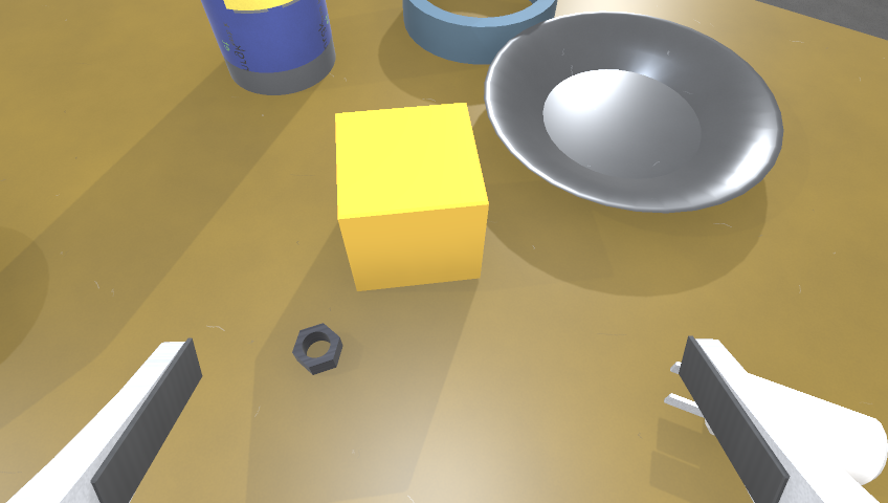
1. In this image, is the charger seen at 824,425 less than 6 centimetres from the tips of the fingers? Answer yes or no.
no
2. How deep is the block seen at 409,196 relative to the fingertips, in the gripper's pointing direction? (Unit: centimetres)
10.0 centimetres
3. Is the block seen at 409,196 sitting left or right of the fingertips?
left
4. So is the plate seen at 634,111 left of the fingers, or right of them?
right
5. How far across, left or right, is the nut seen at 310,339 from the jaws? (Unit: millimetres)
left by 51 millimetres
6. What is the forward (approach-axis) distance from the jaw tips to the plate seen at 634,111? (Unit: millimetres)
208 millimetres
